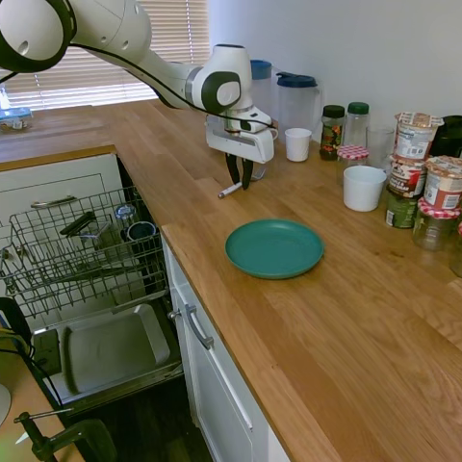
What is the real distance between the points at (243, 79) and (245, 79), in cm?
0.6
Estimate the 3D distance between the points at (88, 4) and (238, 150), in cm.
46.6
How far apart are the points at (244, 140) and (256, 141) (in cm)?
4.7
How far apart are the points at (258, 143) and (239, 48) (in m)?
0.202
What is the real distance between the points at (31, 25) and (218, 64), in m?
0.406
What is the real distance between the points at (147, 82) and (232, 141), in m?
0.240
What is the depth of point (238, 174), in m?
1.003
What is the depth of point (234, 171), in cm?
98.6
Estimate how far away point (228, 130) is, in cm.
89.4
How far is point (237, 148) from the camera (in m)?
0.919
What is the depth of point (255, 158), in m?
0.892
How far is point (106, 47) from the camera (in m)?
0.555
